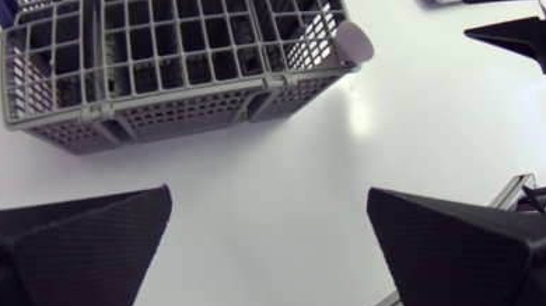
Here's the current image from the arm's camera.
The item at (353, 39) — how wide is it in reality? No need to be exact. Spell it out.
three centimetres
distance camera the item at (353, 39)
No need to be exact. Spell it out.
seventeen centimetres
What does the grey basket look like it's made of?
plastic
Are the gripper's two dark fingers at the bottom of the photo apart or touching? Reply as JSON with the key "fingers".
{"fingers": "apart"}
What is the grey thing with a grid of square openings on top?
a dishwasher cutlery basket
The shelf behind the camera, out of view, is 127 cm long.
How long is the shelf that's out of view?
127 cm
